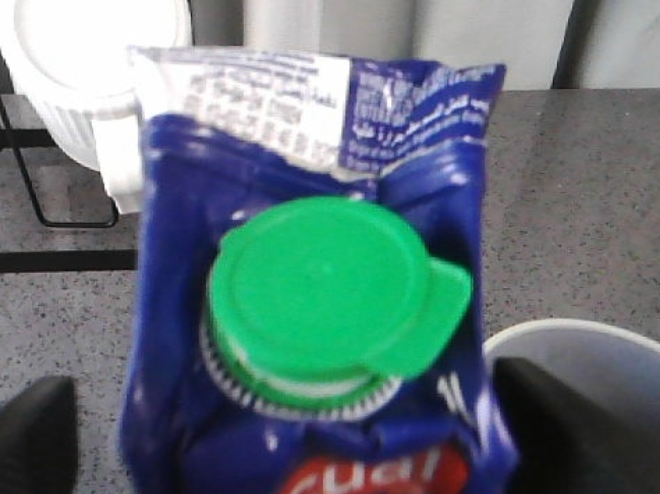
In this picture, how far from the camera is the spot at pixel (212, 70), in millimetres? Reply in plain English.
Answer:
100 millimetres.
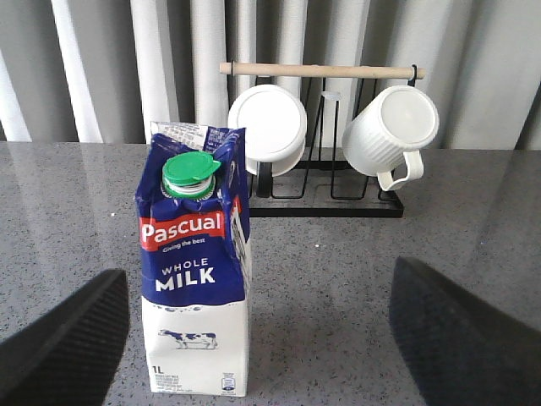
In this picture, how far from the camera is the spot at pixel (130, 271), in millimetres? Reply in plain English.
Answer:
434 millimetres.
